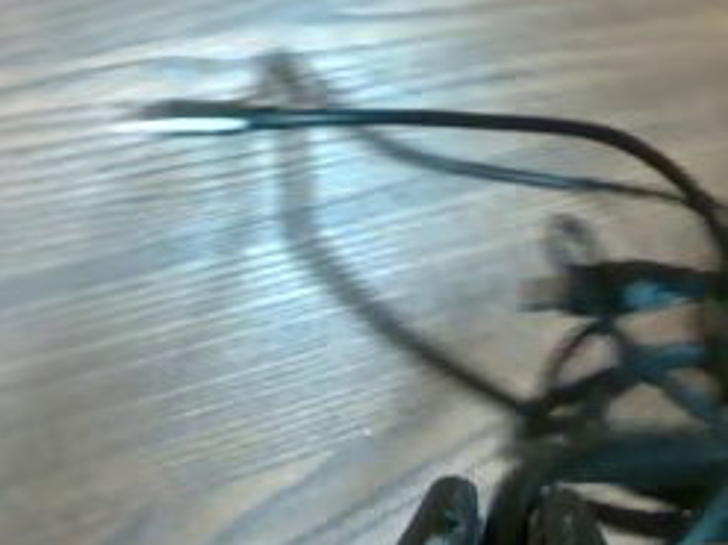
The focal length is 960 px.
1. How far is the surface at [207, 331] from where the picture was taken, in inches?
Its depth is about 14.4 in.
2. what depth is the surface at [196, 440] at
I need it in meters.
It's 0.363 m away.
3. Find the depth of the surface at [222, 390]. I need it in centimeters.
I'd estimate 36.5 cm.
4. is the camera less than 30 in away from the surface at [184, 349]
Yes.
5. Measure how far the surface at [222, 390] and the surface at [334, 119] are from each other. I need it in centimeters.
Looks like 11.0 cm.
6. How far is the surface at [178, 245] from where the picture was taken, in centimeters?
Roughly 36.5 cm.
